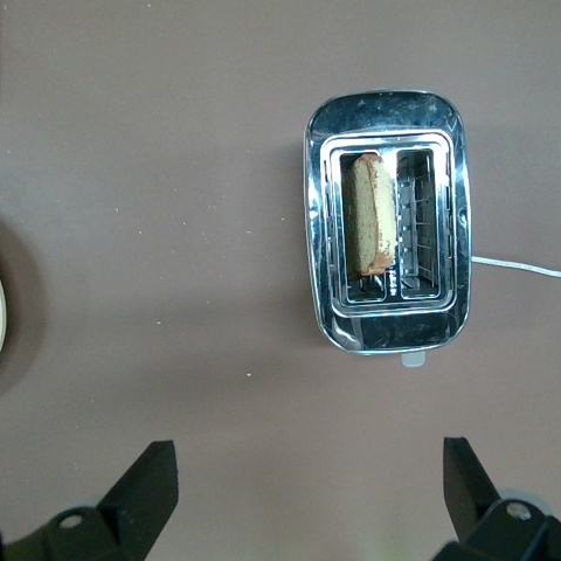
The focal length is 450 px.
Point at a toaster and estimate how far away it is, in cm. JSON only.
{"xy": [387, 323], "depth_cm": 43.1}
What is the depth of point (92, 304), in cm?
60.7
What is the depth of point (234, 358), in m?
0.618
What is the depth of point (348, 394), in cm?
62.7
